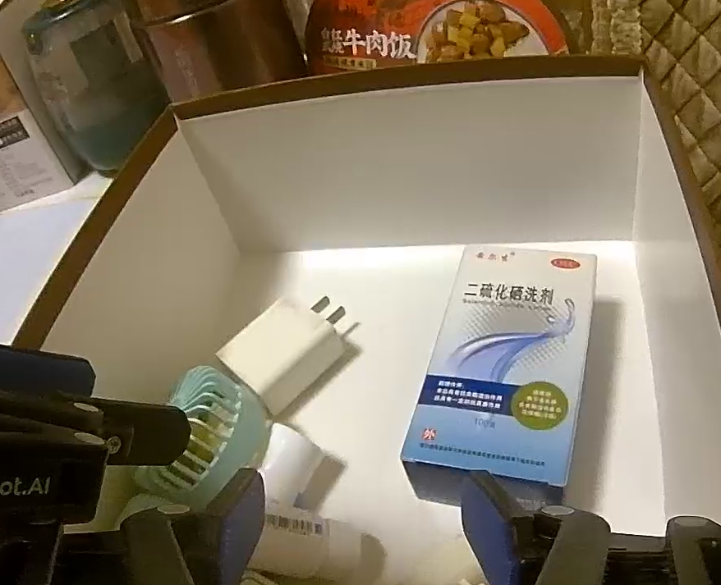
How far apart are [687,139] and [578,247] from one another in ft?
0.591

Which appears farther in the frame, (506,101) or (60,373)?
(506,101)

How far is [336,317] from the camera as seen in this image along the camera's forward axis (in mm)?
338

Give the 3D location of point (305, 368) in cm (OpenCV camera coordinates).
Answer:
(-2.7, 3.7, 30.0)

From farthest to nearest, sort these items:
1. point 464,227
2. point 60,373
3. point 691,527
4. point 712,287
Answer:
1. point 464,227
2. point 60,373
3. point 712,287
4. point 691,527

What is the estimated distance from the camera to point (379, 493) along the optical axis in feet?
0.864

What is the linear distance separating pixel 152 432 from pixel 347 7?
0.336m

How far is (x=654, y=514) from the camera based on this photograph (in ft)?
0.734

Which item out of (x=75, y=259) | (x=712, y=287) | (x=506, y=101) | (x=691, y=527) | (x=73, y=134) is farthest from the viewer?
(x=73, y=134)

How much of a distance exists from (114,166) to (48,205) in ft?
0.260

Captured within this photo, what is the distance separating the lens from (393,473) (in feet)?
0.885

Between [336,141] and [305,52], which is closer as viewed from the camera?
[336,141]

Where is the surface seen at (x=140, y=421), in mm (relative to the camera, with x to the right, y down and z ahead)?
(-64, 37, 168)

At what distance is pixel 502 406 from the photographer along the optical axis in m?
0.233

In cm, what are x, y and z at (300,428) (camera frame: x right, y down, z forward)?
(-2.9, 6.7, 29.7)

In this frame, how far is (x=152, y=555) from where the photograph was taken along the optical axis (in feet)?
0.259

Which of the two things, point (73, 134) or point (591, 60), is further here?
point (73, 134)

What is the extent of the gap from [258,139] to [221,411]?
0.148 metres

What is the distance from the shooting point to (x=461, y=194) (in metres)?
0.327

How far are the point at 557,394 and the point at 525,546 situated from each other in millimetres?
146

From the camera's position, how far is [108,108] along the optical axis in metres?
0.466

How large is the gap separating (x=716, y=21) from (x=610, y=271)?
230 millimetres

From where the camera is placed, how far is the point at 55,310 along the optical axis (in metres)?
0.230
